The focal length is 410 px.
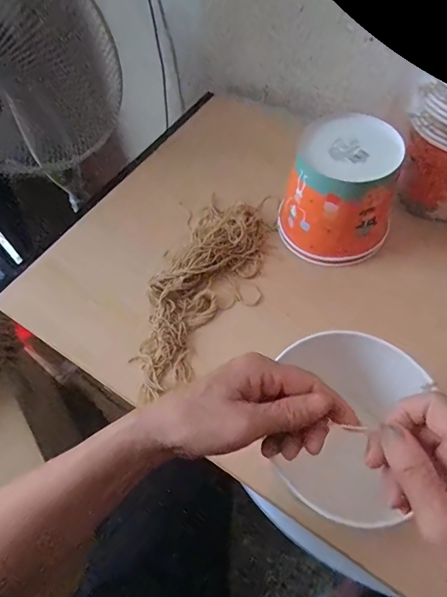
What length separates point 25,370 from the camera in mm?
775

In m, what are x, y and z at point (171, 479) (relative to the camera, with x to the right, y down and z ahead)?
(-0.072, 0.247, 0.554)

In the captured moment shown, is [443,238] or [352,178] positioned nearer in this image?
[352,178]

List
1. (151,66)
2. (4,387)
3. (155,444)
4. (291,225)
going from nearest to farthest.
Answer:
(155,444)
(291,225)
(4,387)
(151,66)

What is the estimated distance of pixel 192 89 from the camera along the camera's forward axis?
3.033ft

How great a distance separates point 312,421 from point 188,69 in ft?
2.873

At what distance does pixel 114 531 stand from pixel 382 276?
58.9cm

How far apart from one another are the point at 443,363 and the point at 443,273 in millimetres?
162

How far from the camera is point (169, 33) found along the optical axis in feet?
2.858

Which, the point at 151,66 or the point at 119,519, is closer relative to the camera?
the point at 119,519

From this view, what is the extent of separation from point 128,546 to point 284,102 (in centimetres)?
80.4

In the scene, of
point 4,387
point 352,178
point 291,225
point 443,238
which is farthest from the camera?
point 4,387

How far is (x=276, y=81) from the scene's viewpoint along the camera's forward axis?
0.796 metres

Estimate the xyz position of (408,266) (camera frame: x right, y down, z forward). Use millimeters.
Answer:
(326, -56, 715)

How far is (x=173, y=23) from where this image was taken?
33.47 inches

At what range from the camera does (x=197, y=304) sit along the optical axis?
56.4cm

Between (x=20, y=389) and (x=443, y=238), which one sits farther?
(x=20, y=389)

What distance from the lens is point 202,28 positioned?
2.749ft

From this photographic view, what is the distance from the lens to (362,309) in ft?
2.506

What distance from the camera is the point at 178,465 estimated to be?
1.835 ft

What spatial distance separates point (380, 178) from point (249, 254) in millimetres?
207

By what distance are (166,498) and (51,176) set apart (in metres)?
0.779

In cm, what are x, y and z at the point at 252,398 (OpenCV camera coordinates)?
(2.0, 7.0, 28.4)
